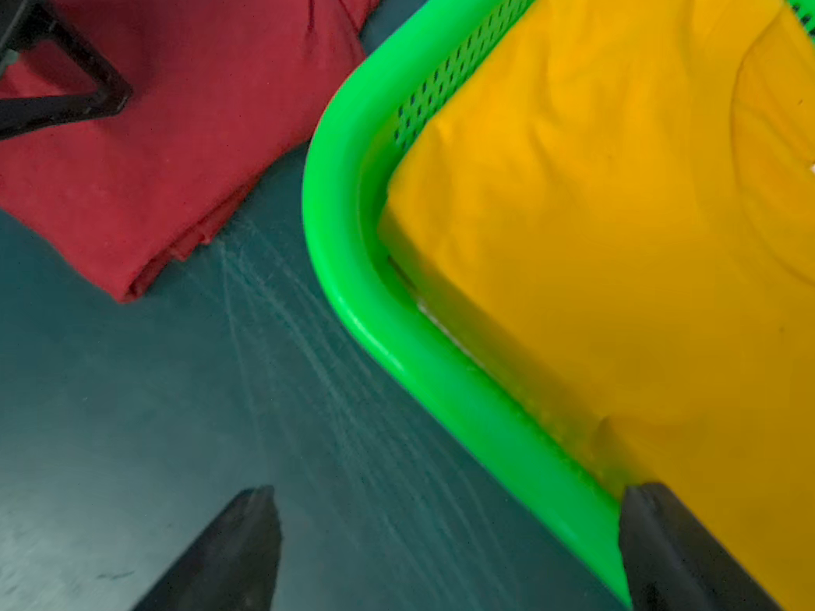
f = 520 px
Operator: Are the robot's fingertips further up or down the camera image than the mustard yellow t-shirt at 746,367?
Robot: In the camera image, the robot's fingertips appear further down.
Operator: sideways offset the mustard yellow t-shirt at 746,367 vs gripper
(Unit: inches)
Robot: Lining my fingers up with the mustard yellow t-shirt at 746,367 takes a sideways move of 5.5 inches right.
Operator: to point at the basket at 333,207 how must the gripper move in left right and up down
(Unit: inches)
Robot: For a straight-on approach to the basket at 333,207, shift the end effector 1.5 inches left and 0.5 inches up.
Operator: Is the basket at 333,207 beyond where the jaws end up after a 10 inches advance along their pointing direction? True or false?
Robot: false
